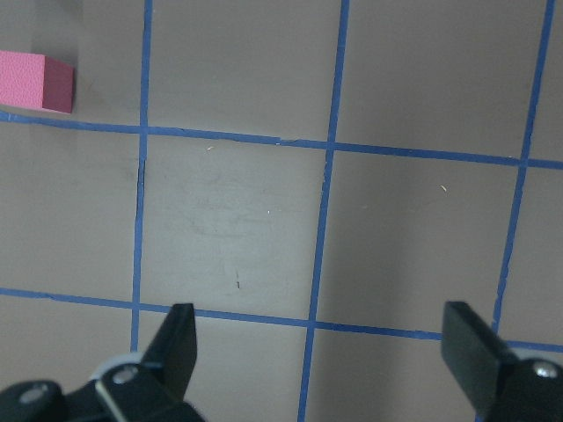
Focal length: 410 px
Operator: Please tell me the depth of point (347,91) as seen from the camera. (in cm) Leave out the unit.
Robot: 50.7
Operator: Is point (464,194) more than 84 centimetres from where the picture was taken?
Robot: no
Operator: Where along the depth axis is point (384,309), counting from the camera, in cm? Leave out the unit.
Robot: 54.4
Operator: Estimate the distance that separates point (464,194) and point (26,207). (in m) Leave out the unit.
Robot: 0.571
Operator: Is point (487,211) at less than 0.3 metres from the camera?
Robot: no
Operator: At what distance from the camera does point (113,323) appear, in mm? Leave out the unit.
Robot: 565
